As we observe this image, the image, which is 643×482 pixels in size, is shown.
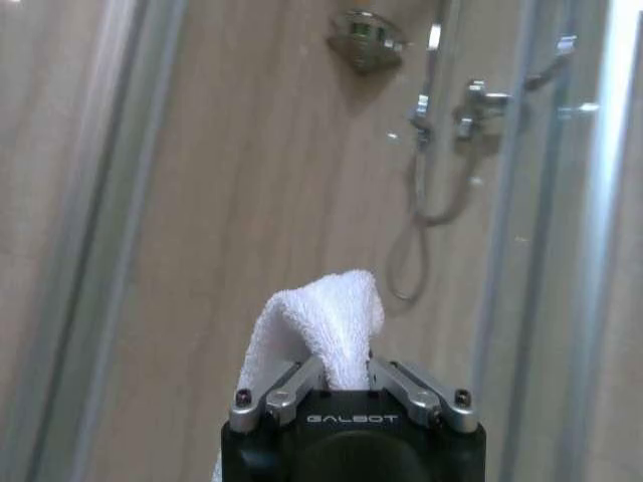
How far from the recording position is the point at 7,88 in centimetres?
67.9

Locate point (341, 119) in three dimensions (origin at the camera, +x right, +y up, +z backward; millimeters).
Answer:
(60, 375, -1268)

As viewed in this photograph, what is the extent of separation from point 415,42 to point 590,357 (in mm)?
856

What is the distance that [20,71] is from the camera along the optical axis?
691mm

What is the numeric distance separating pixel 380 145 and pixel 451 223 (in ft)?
1.188

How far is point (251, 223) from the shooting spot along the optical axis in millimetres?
1046

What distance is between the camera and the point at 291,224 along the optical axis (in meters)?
1.152

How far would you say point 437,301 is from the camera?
3.022 ft

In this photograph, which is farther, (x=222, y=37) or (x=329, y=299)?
(x=222, y=37)

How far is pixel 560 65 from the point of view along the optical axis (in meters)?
0.463

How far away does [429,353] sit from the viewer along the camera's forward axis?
902mm

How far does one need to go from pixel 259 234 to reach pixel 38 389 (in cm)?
60.8

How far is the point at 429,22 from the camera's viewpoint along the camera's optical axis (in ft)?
3.516

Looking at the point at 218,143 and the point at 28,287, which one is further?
the point at 218,143

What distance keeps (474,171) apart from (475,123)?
10.6 centimetres

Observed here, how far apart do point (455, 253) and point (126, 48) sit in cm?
93.6

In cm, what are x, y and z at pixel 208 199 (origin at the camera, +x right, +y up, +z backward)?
(-34.1, 10.7, -94.6)

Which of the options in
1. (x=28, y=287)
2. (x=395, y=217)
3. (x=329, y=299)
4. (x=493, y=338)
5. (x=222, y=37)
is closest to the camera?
(x=329, y=299)

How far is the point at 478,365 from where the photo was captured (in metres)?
0.432

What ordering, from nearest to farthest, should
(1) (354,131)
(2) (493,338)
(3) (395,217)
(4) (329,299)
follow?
(4) (329,299) < (2) (493,338) < (3) (395,217) < (1) (354,131)

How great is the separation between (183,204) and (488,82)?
0.895m

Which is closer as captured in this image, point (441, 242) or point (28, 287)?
point (28, 287)

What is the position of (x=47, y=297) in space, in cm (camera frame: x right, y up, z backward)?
(-61.1, -8.1, -70.8)
